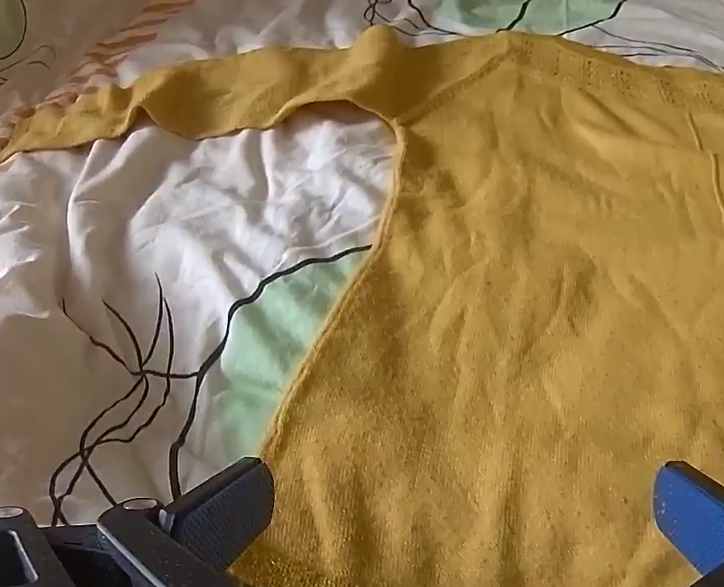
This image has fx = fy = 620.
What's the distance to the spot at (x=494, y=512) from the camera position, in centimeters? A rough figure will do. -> Approx. 21 cm.
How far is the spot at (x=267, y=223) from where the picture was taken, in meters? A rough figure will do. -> Approx. 0.35 m.
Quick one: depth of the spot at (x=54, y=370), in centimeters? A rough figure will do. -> Approx. 26 cm.
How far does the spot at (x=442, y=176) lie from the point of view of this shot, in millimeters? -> Approx. 368 mm.
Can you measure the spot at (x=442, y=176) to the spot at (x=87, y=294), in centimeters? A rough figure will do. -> Approx. 22 cm.
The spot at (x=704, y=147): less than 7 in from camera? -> No.
